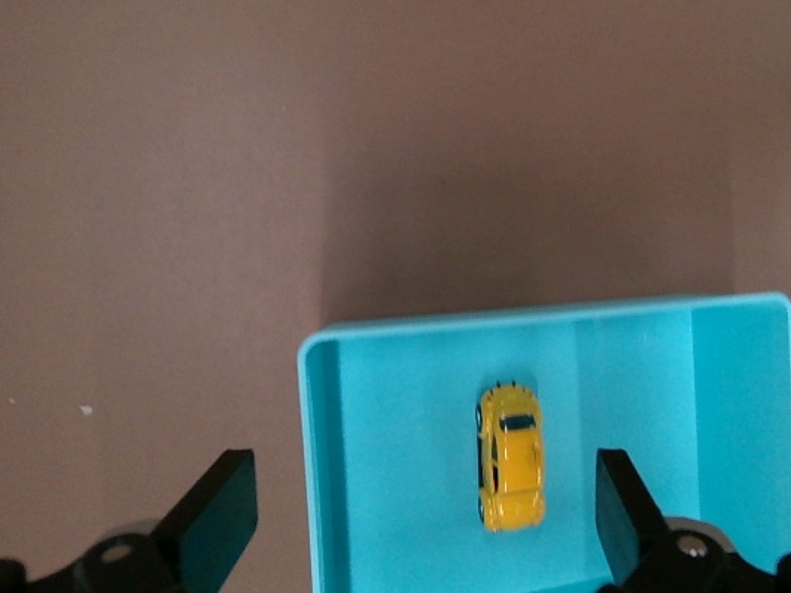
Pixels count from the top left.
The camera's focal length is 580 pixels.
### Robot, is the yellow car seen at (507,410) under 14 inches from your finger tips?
Yep

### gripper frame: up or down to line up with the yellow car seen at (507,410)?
Down

